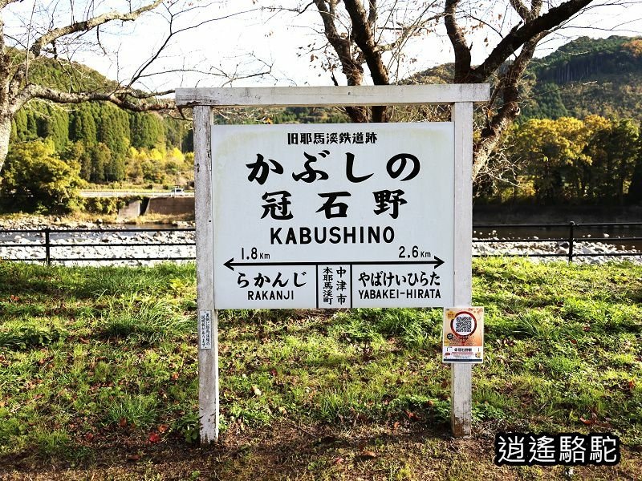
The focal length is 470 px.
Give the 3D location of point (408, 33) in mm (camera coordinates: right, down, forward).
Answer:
(967, -2283, 5148)

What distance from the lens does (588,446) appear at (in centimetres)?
299

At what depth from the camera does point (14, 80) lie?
5.83 metres

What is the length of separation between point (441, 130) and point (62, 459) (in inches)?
125

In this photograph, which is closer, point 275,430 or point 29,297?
point 275,430

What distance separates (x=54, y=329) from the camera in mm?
4773

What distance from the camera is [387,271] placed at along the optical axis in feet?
9.88

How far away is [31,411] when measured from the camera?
11.3 feet

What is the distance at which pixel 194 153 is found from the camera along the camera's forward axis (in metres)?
2.92

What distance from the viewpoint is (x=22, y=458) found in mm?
2943

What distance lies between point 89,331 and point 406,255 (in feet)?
11.6

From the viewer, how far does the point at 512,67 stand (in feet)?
19.1

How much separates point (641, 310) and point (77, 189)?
4626 centimetres

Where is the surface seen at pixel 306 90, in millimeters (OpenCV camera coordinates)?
(-92, -932, 2898)

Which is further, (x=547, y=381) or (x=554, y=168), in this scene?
(x=554, y=168)

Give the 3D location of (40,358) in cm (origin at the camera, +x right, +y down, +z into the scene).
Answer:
(-254, 107, 424)

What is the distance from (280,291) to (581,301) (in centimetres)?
429

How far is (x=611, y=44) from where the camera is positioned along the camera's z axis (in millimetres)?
10148

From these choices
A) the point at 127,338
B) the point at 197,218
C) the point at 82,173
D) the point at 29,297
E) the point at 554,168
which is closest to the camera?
the point at 197,218

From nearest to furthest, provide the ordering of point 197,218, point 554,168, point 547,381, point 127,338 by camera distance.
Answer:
point 197,218 → point 547,381 → point 127,338 → point 554,168

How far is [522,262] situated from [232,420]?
5.89 meters

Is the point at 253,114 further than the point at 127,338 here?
Yes

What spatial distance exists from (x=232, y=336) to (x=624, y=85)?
57839 mm
